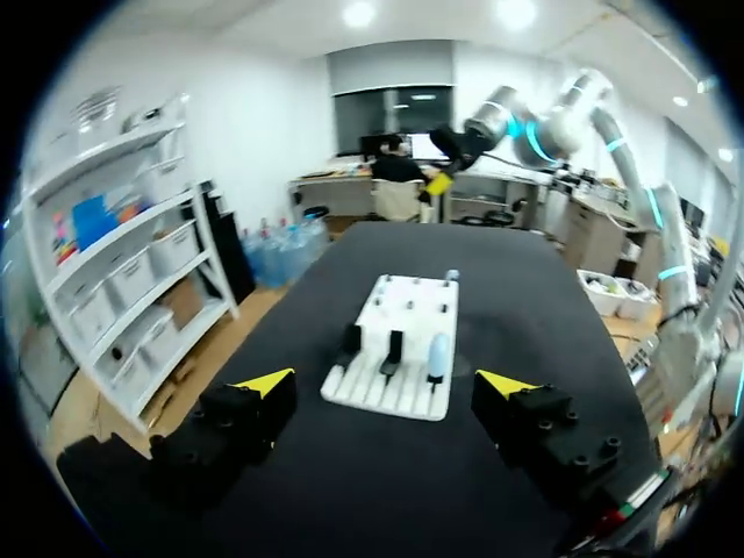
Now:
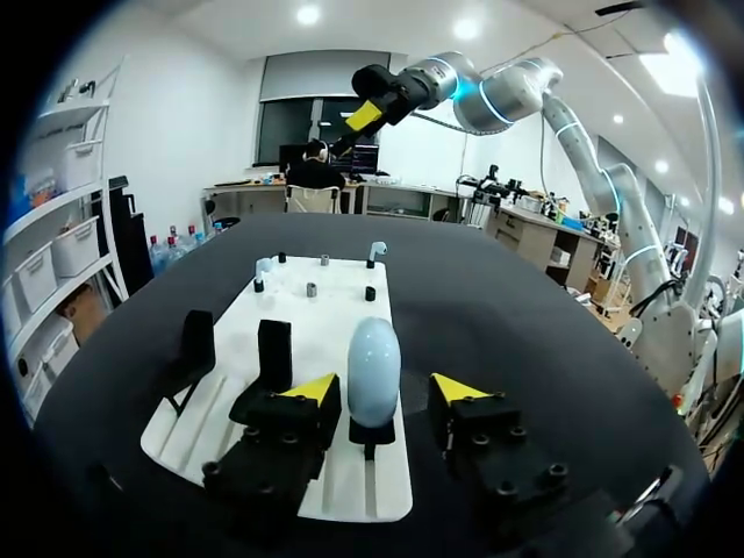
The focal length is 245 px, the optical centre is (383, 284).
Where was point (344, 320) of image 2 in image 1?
[429, 324]
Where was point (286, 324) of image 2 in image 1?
[400, 332]
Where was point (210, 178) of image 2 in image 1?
[293, 170]
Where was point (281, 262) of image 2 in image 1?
[389, 281]
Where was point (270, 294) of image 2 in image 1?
[385, 306]
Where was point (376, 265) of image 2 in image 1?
[451, 284]
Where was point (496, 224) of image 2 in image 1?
[571, 215]
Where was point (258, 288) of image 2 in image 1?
[378, 303]
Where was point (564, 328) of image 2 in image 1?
[572, 339]
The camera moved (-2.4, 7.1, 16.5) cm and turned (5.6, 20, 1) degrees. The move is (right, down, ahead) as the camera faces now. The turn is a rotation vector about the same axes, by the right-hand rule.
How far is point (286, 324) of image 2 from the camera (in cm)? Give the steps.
In image 1: (400, 332)
Lens distortion: small
With the camera's turn undone = (400, 332) rotated by (-5.6, -20, -1) degrees = (313, 360)
Parallax in y = 360 − 324 = 36 px
Pixels from centre = 360 − 284 = 76 px
Depth = (focal length × move down − pixels from centre × move ahead) / parallax = (245 × 7.1 − 76 × 16.5) / 36 = (1739.5 − 1254) / 36 = 485.5 / 36 = 13.5 cm
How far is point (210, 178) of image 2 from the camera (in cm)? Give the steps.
In image 1: (293, 170)
Lens distortion: too large to triangulate
Depth by eye ≈ 200.8 cm
